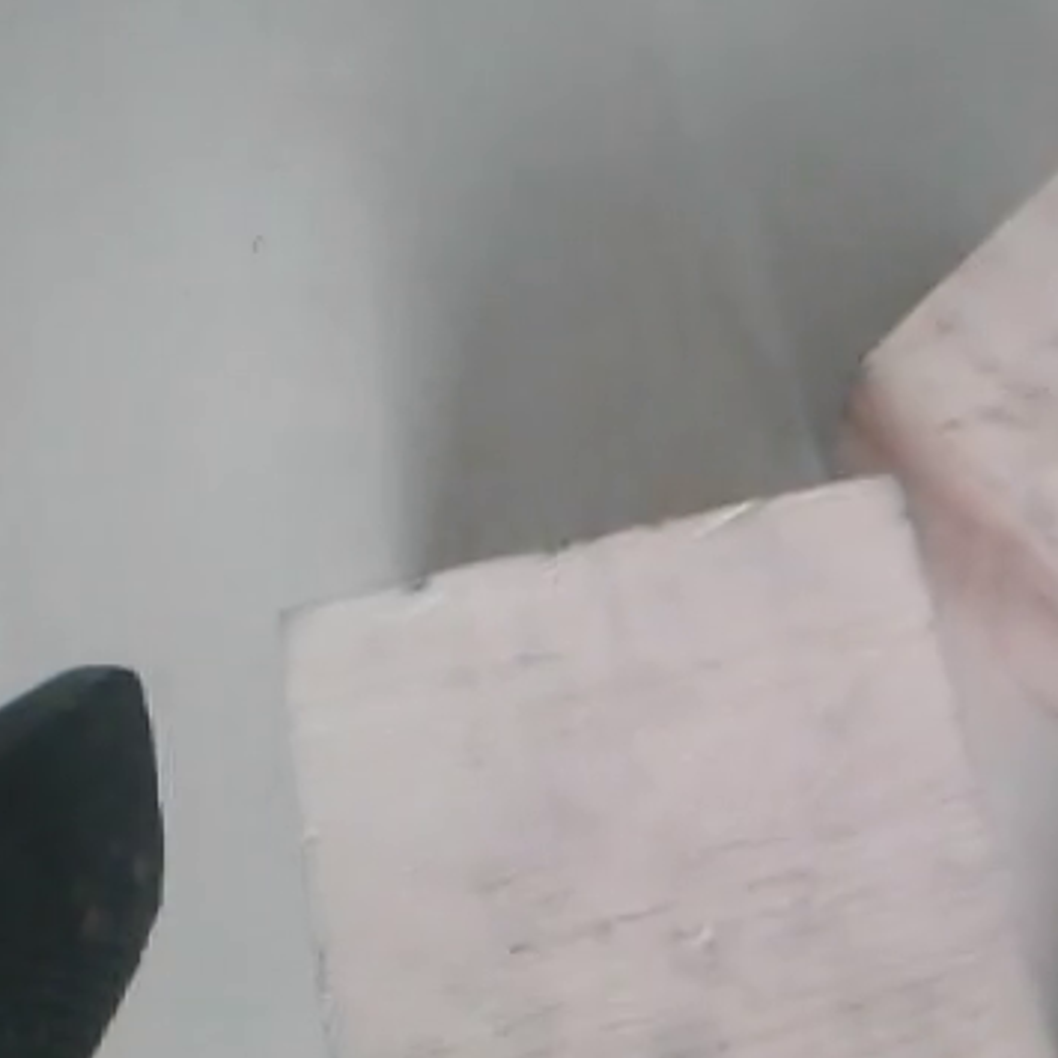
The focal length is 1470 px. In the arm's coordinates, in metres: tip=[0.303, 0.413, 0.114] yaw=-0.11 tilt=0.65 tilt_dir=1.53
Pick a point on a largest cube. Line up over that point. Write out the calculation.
Largest cube: pixel (657, 815)
Where the gripper would land: (753, 777)
Error right in the image ≈ -0.012 m
Error up in the image ≈ -0.004 m
Image right, in the arm's axes = (cos(yaw), sin(yaw)) = (cos(-0.11), sin(-0.11)) = (0.994, -0.110)
Image up, in the arm's axes = (-sin(yaw), cos(yaw)) = (0.110, 0.994)
Move = error right · image right + error up · image up = -0.012 · (0.994, -0.110) + (-0.004) · (0.110, 0.994) = (-0.012, -0.003) m
Goal = tip + move = (0.303, 0.413) + (-0.012, -0.003) = (0.291, 0.410) m
Distance to move = √((-0.012)² + (-0.003)²) = 0.012 m
Already lined up (within 0.02 m)? 0.012 < 0.02, so yes
